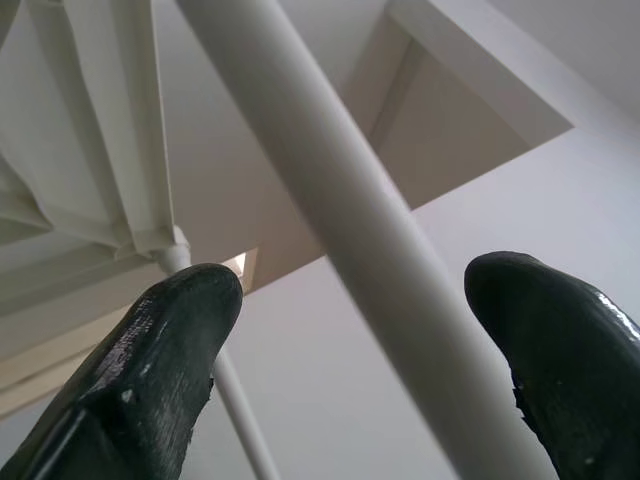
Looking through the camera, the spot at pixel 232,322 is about 100mm away.
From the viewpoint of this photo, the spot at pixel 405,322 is 85mm away.
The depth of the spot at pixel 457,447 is 78mm.
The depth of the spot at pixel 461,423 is 82mm.
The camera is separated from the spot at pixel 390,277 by 86mm.
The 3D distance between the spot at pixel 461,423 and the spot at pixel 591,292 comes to 36mm.
